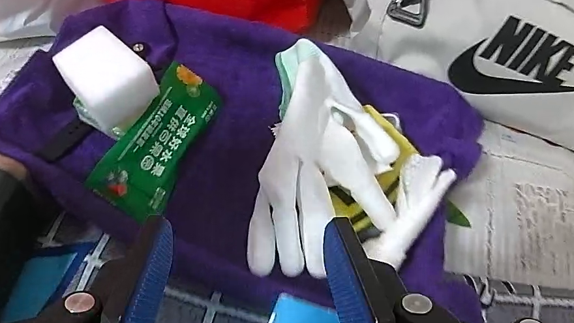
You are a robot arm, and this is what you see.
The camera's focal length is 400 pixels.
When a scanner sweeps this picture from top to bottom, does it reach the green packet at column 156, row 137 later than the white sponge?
Yes.
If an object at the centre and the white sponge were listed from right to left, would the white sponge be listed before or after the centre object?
After.
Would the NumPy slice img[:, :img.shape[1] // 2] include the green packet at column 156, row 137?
Yes.
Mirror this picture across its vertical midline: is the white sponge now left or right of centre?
Right.
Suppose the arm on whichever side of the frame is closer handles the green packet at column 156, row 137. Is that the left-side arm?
Yes.
